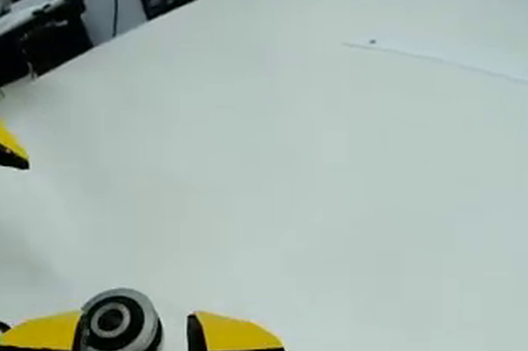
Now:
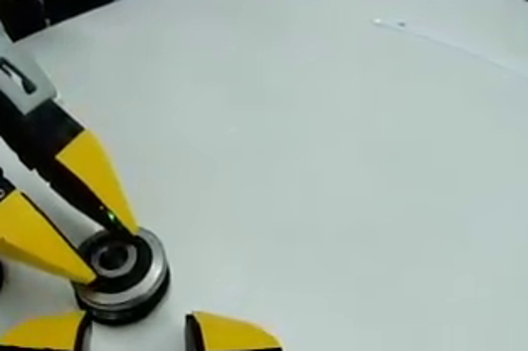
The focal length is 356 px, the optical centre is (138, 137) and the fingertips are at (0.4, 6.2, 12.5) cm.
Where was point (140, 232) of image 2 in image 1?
[132, 295]
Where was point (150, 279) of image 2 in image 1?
[144, 334]
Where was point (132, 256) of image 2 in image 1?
[126, 317]
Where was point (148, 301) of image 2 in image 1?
out of view
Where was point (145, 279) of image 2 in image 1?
[139, 335]
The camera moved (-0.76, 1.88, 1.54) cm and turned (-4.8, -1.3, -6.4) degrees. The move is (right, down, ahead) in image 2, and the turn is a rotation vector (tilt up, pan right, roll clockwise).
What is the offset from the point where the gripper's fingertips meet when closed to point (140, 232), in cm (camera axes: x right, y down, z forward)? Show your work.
Same point in image 1: (132, 295)
Lens distortion: too large to triangulate
Depth ≈ 14.8 cm
Right of the camera ≈ 0.1 cm
Down from the camera ≈ 4.1 cm
From the fingertips = (right, down, depth) − fingertips = (0.1, 4.1, 14.8) − (0.4, 6.2, 12.5) = (-0.3, -2.1, 2.3) cm
Between the fingers? no
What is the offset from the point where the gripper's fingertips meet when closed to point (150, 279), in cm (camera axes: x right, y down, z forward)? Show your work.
Same point in image 1: (144, 334)
Lens distortion: too large to triangulate
Depth ≈ 13.1 cm
Right of the camera ≈ 0.5 cm
Down from the camera ≈ 5.5 cm
From the fingertips = (right, down, depth) − fingertips = (0.5, 5.5, 13.1) − (0.4, 6.2, 12.5) = (0.1, -0.7, 0.6) cm
Between the fingers? maybe
